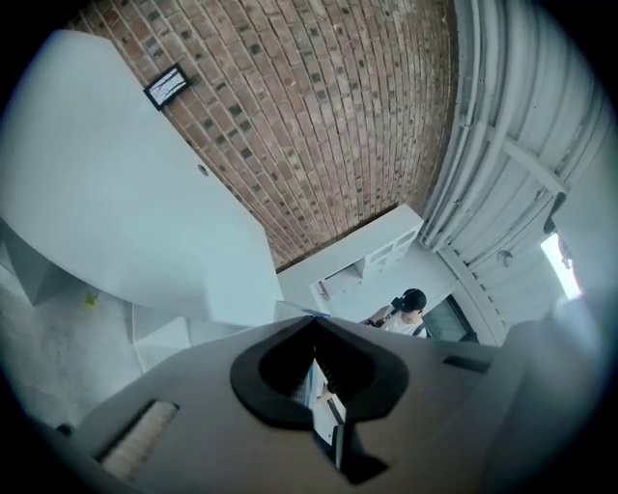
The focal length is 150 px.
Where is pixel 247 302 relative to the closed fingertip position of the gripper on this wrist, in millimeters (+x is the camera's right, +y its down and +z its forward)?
(-193, 113, 277)

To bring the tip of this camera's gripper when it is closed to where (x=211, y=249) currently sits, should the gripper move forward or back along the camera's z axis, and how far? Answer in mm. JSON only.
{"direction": "forward", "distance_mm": 245}

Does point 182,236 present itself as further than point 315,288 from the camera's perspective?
No

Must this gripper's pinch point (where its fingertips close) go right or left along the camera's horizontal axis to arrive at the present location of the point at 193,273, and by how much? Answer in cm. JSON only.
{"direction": "left", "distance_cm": 26.0}

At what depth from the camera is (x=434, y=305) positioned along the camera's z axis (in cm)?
176.7

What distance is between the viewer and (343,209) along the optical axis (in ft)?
3.651

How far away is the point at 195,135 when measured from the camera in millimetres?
409

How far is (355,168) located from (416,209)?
134.5 centimetres

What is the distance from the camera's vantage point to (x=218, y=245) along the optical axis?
0.392m

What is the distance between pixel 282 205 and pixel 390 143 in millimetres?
828

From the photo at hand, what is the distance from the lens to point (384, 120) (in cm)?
64.0

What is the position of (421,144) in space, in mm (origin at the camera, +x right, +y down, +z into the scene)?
(871, -805, 852)

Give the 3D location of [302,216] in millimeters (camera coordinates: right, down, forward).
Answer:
(-62, -202, 1004)

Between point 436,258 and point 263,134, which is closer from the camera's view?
point 263,134

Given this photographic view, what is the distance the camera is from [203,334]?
0.592m

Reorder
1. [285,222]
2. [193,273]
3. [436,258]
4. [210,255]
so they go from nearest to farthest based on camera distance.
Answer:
[193,273] < [210,255] < [285,222] < [436,258]

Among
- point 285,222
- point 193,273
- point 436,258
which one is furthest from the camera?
point 436,258

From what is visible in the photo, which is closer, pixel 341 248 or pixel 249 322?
pixel 249 322

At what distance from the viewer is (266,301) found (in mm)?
481

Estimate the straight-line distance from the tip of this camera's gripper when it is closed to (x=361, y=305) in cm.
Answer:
220.4

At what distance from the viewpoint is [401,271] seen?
208.4cm

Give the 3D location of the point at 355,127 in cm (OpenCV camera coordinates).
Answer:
(23.8, -63.6, 64.2)

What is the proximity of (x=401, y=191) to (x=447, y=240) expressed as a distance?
1.628 m

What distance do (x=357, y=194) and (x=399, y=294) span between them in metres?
1.754

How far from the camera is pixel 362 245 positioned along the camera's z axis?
119.8cm

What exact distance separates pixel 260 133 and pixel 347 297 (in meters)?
2.170

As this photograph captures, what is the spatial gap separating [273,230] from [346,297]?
163.4cm
